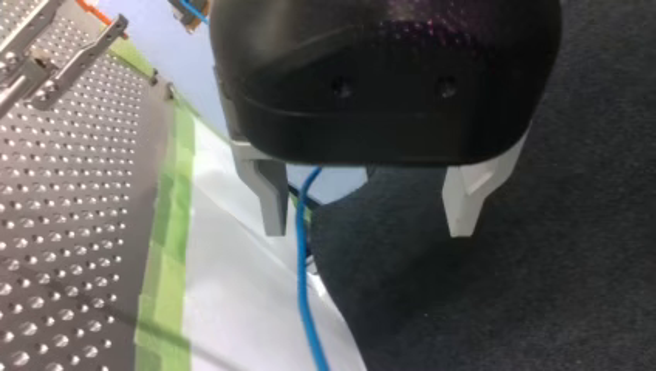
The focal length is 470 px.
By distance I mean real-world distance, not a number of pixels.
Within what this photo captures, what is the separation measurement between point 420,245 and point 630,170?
0.30m

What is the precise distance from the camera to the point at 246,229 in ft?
2.03

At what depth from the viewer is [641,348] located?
0.49 m

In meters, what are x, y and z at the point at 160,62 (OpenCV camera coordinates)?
(-0.269, -0.214, 0.733)

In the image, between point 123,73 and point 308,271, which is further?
point 308,271

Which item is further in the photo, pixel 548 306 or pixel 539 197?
pixel 539 197

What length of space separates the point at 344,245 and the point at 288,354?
30.0 cm

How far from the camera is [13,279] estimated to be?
28.4 centimetres

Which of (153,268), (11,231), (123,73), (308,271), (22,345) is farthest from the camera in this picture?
(308,271)

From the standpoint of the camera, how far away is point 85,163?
415mm

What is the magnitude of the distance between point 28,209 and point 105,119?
7.32 inches

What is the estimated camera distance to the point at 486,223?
0.68m

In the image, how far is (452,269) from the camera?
684mm

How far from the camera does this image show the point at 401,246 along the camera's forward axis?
0.73 meters

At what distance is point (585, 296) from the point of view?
0.57 metres

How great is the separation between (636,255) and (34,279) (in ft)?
2.02

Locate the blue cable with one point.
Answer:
[305, 294]

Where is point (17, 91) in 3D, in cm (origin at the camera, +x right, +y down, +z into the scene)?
(-15.2, -5.2, 22.6)
